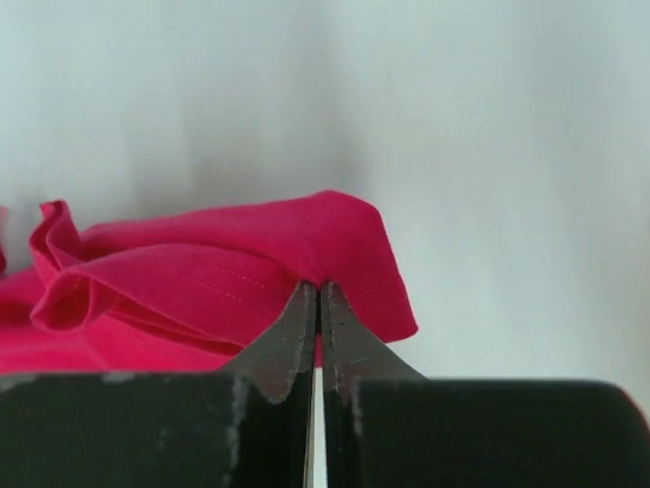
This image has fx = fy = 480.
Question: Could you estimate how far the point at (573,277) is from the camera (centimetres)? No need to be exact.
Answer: The depth is 37cm.

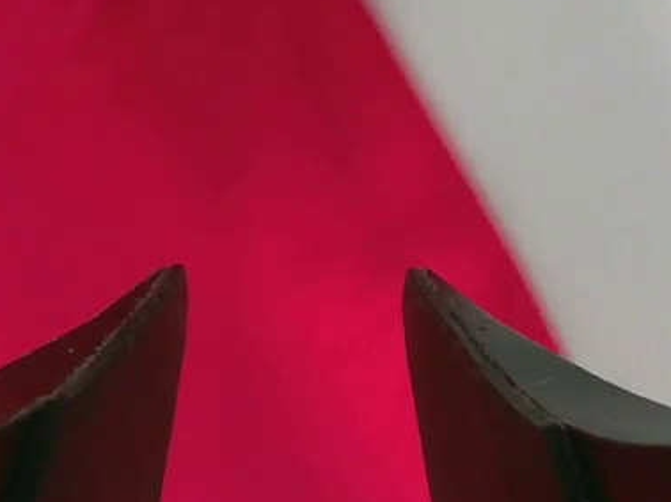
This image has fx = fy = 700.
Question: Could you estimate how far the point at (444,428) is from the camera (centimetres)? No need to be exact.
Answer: The depth is 11cm.

